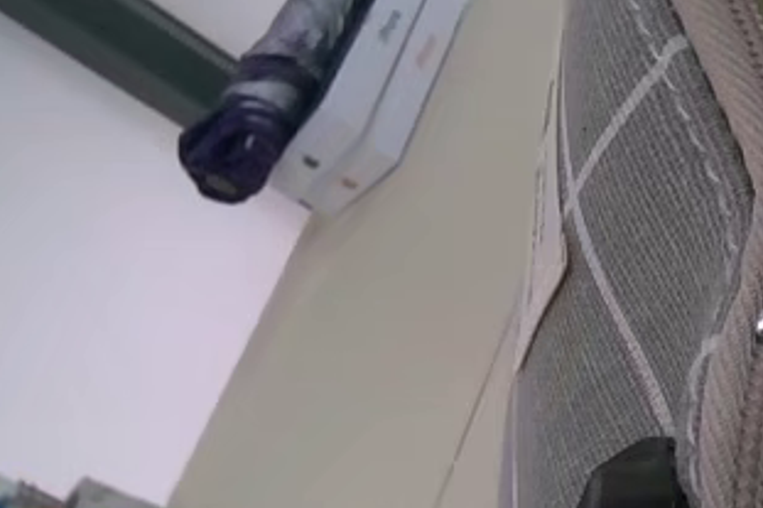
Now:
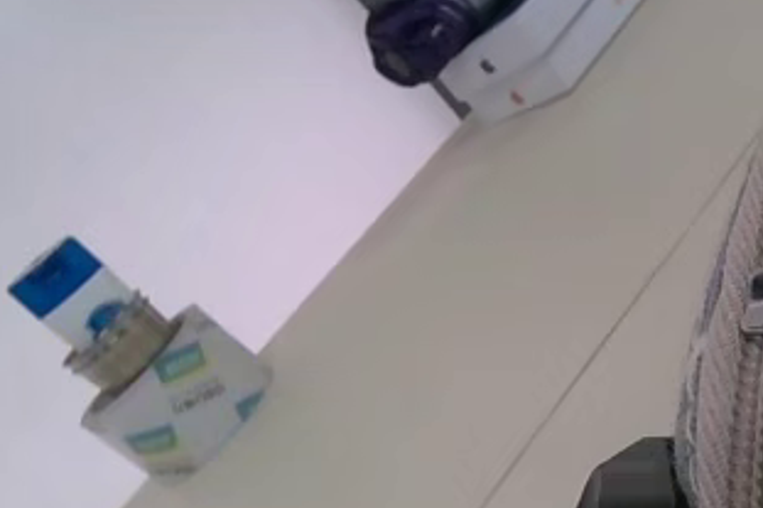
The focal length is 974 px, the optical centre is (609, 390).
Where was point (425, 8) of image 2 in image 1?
[233, 123]
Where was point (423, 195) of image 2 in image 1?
[286, 302]
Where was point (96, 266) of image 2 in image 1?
out of view
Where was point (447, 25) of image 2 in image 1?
[259, 134]
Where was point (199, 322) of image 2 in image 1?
[95, 493]
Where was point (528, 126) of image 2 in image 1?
[368, 208]
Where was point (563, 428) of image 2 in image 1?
[463, 503]
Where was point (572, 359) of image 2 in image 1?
[457, 431]
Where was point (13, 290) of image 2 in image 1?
out of view
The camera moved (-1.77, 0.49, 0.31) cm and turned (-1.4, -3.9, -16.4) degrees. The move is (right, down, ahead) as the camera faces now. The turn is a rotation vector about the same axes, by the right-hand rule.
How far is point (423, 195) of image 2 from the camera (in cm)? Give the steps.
Same point in image 1: (286, 302)
Lens distortion: small
Corrected for the turn = (286, 302) rotated by (1.4, 3.9, 16.4) degrees = (397, 203)
Disparity in x = 397 - 423 = -26 px
Pixels from centre = 397 - 609 = -212 px
Depth = (focal length * move right - pixels from centre * move ahead) / disparity = (974 * (-1.77) - (-212) * 0.31) / (-26) = (-1723.98 - (-65.72)) / (-26) = -1658.26 / (-26) = 63.8 cm
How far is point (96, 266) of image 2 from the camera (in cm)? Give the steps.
Same point in image 1: out of view, so can't triangulate
Depth by eye ≈ 51.1 cm
